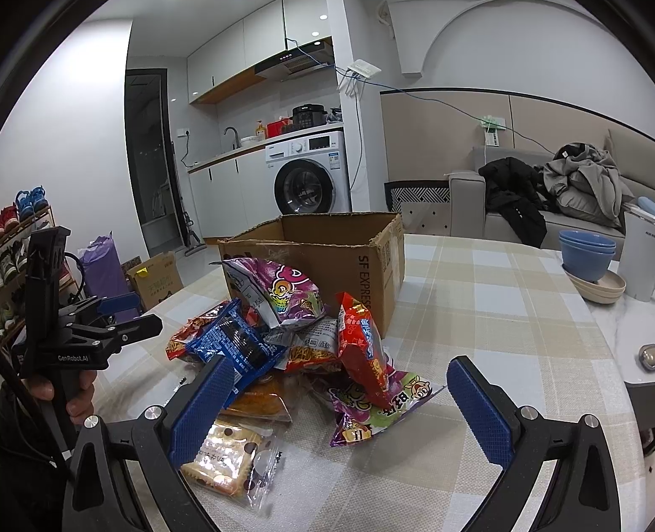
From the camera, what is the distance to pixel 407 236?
579 mm

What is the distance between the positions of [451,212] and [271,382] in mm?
1394

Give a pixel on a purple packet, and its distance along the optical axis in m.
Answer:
[371,412], 0.172 m

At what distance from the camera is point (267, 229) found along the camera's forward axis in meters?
0.41

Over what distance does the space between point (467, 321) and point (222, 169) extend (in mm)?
2640

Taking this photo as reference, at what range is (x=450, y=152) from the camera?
1844mm

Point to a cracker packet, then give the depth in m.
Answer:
(224,454), 0.140 m

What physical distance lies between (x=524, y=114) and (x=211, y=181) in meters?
3.06

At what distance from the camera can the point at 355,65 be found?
4.338ft

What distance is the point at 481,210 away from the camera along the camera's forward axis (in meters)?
1.20

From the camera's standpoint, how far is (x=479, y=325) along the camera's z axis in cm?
26.4

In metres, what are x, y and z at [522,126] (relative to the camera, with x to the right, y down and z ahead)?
(1.540, -1.176, 1.410)

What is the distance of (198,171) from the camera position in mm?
2540

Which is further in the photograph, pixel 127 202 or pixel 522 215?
pixel 127 202

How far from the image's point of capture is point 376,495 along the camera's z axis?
11.7cm

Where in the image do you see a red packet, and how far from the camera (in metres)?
(363, 348), 0.160 metres

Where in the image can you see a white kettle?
(641, 256)

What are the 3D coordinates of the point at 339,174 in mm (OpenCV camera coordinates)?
(84, -680, 1837)

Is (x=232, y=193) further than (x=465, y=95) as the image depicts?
Yes

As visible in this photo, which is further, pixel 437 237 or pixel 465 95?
pixel 465 95

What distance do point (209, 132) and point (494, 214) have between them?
3.14m
